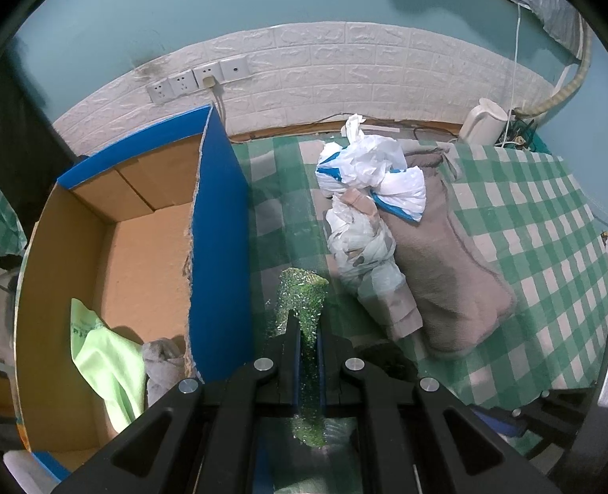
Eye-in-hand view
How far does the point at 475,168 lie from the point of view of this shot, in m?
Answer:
0.259 metres from the camera.
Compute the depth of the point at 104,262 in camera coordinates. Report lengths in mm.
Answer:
It's about 236 millimetres away.
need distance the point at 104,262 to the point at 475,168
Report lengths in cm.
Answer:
Estimated: 50.7 centimetres.
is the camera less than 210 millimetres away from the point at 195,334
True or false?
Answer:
true
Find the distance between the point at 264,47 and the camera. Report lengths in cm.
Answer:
About 51.4 centimetres from the camera.
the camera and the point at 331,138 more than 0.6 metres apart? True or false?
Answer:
false
